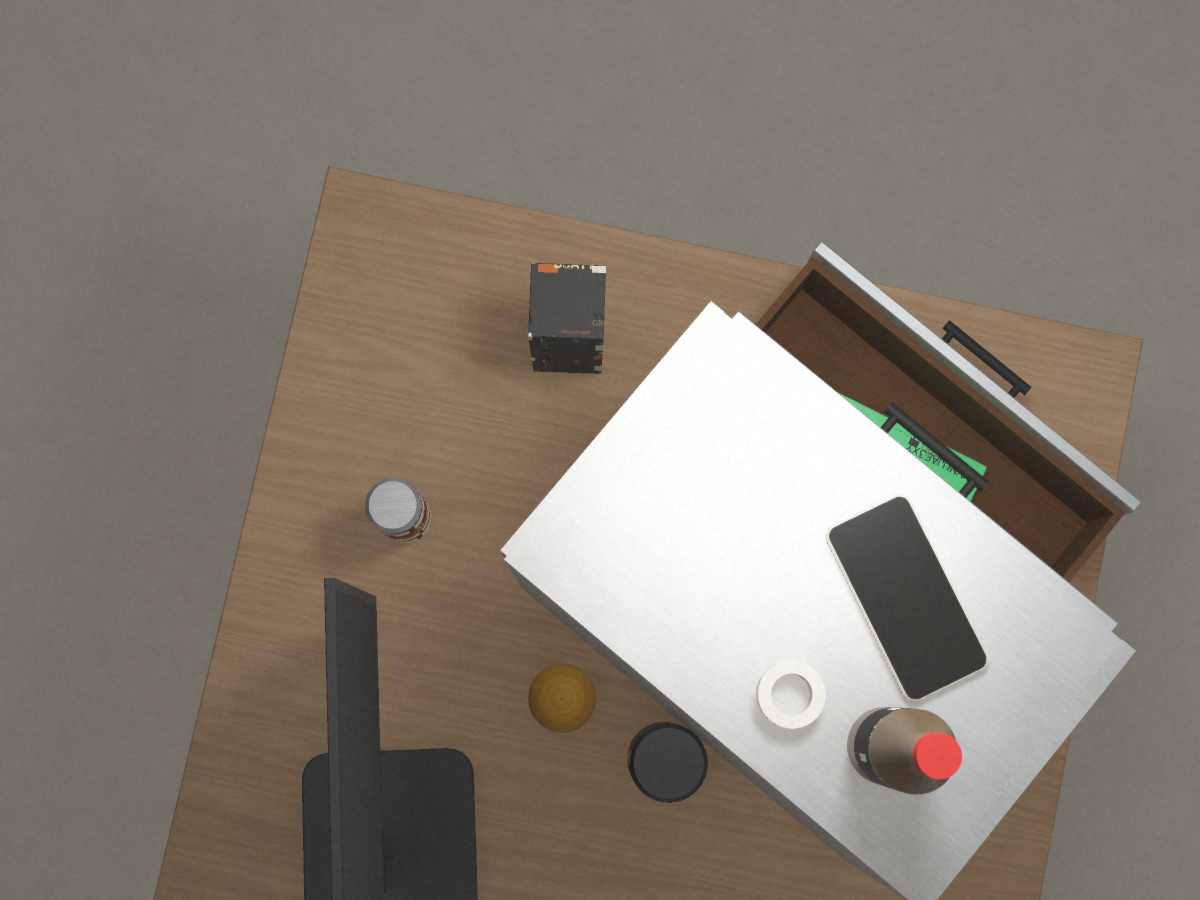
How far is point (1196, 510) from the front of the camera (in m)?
2.919

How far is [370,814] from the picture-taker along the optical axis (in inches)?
68.05

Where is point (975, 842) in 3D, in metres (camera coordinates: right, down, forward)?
(0.289, 0.303, 1.507)

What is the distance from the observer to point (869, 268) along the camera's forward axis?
295.9cm

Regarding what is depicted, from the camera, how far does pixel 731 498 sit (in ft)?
5.045

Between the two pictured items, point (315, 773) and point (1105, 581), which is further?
point (1105, 581)

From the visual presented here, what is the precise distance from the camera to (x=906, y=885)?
4.930 feet

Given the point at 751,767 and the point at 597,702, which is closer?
the point at 751,767

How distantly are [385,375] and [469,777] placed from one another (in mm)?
414

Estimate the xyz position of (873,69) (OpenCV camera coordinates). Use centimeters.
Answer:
(41.9, -58.3, 299.6)

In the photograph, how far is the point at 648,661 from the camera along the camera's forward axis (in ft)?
4.992

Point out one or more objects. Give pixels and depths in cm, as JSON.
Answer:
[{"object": "bottle", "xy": [904, 749], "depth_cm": 133.3}, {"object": "can", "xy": [667, 762], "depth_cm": 183.9}]

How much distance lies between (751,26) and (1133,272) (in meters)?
0.692

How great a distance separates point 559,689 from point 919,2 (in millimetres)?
1541

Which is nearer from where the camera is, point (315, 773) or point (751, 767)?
point (751, 767)

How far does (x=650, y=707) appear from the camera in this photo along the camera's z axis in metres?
1.954

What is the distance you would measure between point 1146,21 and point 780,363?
5.648 feet

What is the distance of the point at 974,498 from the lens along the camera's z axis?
6.450ft
